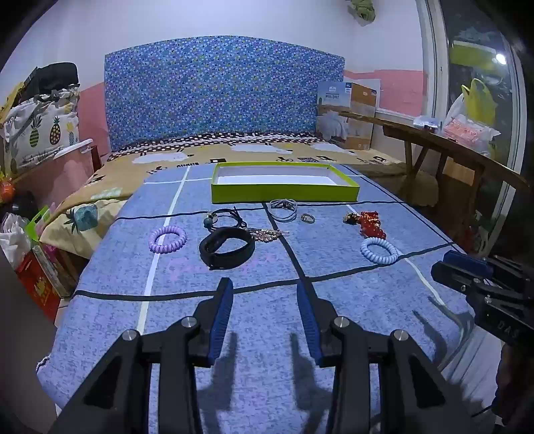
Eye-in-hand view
Input: Suppose the fingers open to 30 millimeters. Is the black wristband @ (229, 259) too wide to slip between them? (yes/no)
Output: yes
Input: To be placed on the black wristband @ (229, 259), does the lime-green box @ (245, 175) have to go down or up in the frame?
Output: down
Input: What 3D move in camera directions (left/right, up/down, forward/back) takes the purple coil @ (177, 244) to the position of the black wristband @ (229, 259)? [millimetres] Count left and up and forward as positive.
Output: (-70, -13, -23)
Input: Along the camera's depth axis, is the black wristband @ (229, 259) closer or farther than the lime-green box @ (245, 175)?
Output: closer
